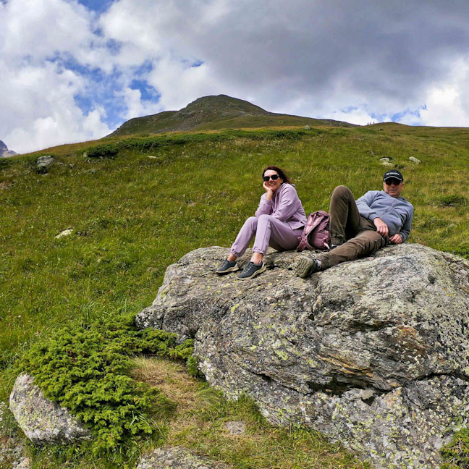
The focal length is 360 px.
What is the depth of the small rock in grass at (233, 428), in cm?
558.2
